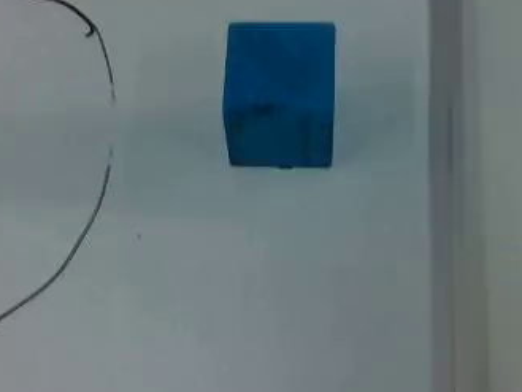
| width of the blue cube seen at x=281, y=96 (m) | 0.048 |
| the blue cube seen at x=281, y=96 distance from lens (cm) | 41.7 |
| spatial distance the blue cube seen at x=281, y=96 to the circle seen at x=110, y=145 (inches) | 4.0 |
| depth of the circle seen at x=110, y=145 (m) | 0.470 |
